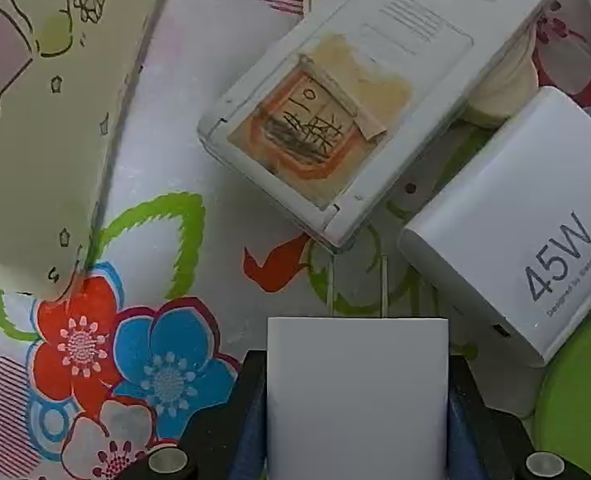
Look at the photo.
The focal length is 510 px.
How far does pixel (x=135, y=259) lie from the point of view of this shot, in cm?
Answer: It's about 14.0 cm away.
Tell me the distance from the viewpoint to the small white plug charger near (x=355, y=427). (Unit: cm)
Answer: 9.9 cm from the camera.
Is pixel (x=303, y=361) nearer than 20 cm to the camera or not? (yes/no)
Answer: yes
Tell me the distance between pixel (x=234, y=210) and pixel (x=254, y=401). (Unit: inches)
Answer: They're about 2.3 in apart.
